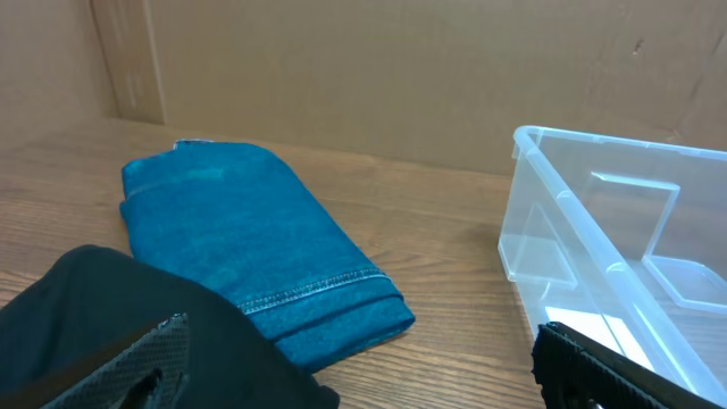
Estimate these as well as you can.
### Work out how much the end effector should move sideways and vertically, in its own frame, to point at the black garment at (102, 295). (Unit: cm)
16.0 cm to the left, then 7.6 cm down

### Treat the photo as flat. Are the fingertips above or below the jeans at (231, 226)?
Below

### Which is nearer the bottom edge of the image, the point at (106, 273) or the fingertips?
The fingertips

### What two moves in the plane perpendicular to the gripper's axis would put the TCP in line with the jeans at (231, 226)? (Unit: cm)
11.7 cm to the left, then 8.6 cm down

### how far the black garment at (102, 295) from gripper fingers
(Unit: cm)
Roughly 20.7 cm

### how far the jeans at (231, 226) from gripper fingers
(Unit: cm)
Roughly 25.6 cm

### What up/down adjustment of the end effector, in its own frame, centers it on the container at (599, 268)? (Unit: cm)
4.9 cm down

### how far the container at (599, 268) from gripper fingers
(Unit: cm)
Roughly 17.0 cm

